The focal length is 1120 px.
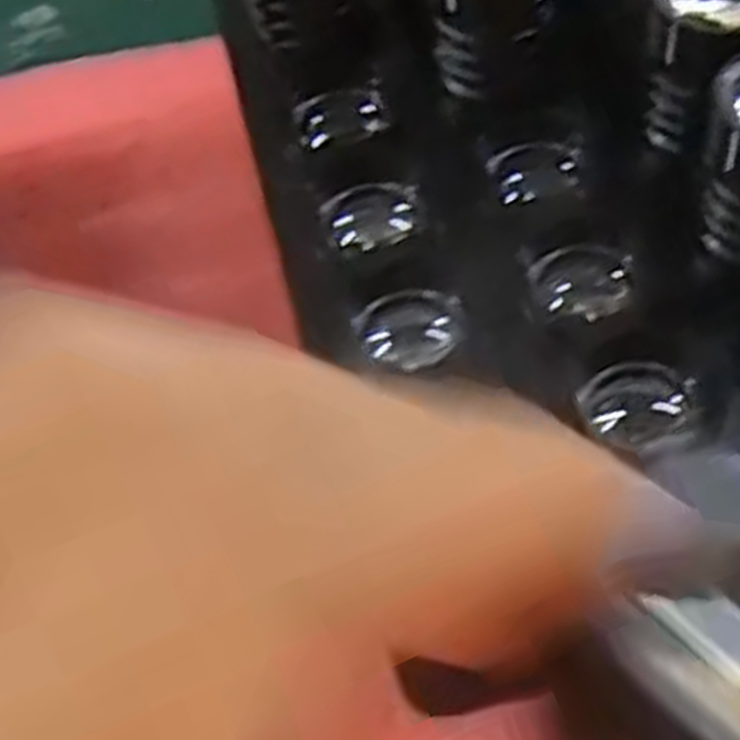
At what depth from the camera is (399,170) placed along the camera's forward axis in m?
0.214

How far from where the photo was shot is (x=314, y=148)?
0.725 ft

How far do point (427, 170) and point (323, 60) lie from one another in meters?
0.035

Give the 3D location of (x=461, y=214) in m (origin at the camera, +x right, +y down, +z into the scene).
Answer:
(0.017, -0.029, 0.207)

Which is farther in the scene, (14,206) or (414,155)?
(14,206)

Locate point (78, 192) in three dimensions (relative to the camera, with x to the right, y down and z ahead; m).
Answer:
(-0.078, -0.048, 0.316)

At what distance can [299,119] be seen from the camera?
0.734 feet

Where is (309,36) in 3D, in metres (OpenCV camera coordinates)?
(-0.012, -0.066, 0.227)

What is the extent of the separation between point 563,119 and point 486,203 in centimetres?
2.3

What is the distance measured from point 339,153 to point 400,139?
0.47 inches

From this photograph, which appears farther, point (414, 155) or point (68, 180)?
point (68, 180)

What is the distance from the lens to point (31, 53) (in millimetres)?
371

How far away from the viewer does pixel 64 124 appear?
0.337 meters

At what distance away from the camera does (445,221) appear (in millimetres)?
207

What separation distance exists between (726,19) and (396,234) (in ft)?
0.222

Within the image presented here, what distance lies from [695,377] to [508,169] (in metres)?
0.056

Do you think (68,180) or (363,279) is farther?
(68,180)

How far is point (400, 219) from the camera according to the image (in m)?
0.208

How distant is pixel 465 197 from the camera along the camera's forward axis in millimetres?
209

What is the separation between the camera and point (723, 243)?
187 millimetres
